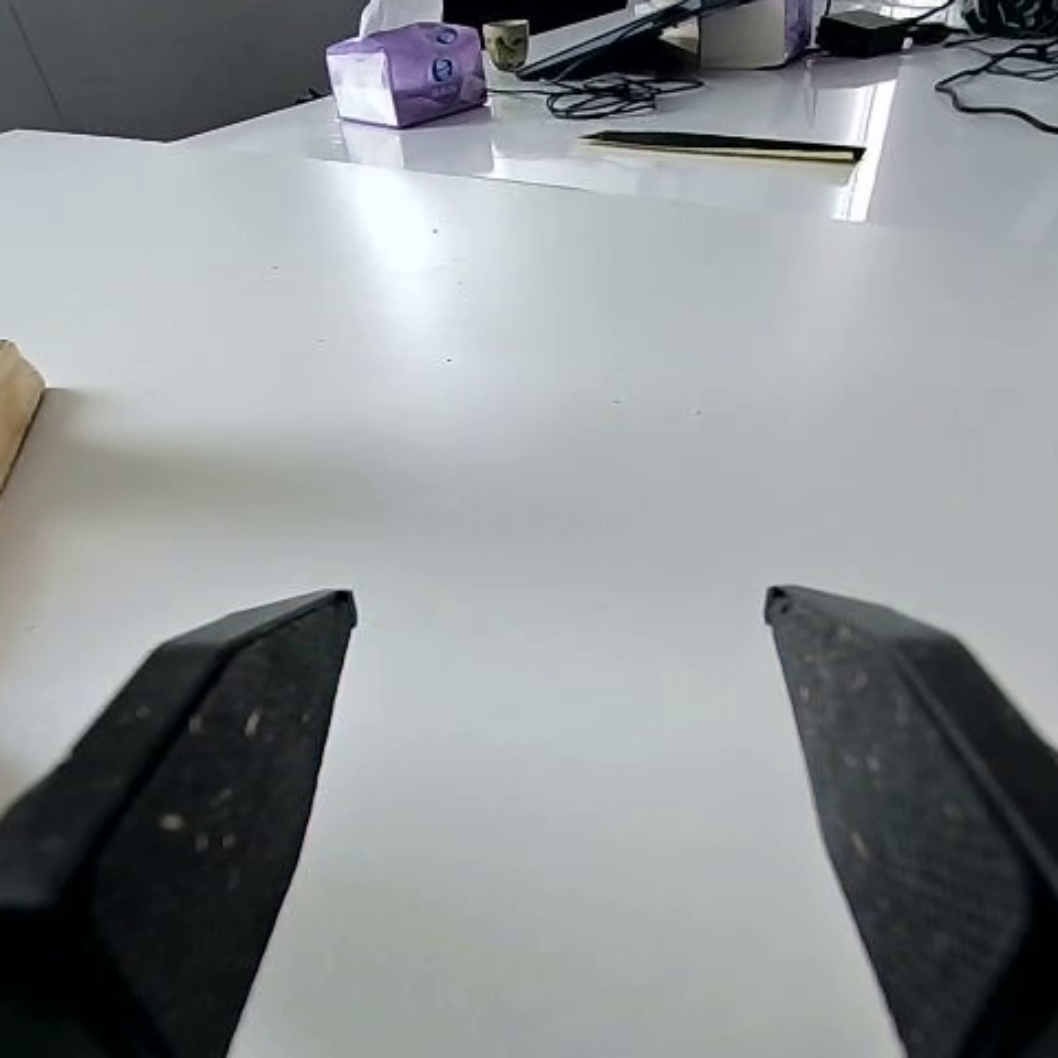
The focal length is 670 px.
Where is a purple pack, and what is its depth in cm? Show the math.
Pixel: (406, 76)
Edge pixels: (333, 93), (481, 58)
Size in the image = √((481 − 333)² + (93 − 58)²) = 152 px
Physical size ≈ 14.6 cm
Distance = focal length × physical size / size in the image = 670 × 14.6 / 152 = 64.4 cm
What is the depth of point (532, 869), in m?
0.139
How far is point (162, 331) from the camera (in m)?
0.333
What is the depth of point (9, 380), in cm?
26.9
